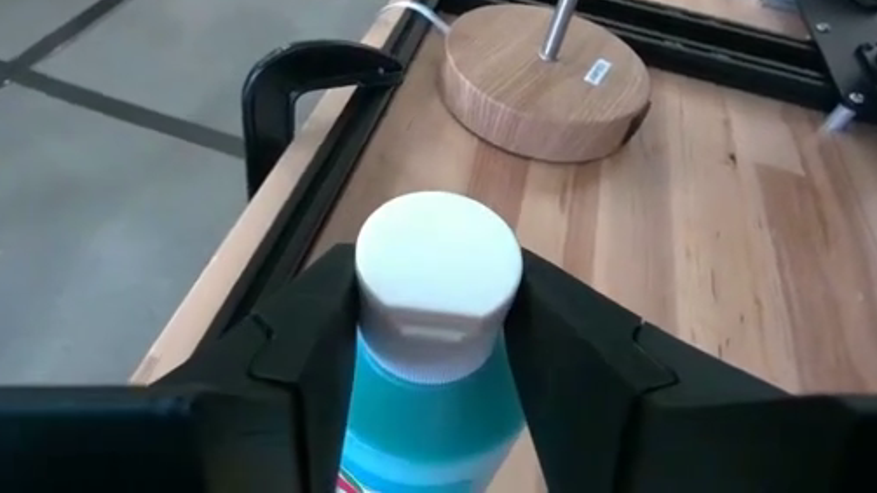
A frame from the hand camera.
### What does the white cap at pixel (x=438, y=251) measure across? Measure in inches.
1 in

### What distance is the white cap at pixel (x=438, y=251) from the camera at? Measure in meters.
0.09 m

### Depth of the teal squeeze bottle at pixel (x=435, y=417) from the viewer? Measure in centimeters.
10 cm

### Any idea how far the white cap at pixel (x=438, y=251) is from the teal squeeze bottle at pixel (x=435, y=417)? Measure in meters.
0.03 m

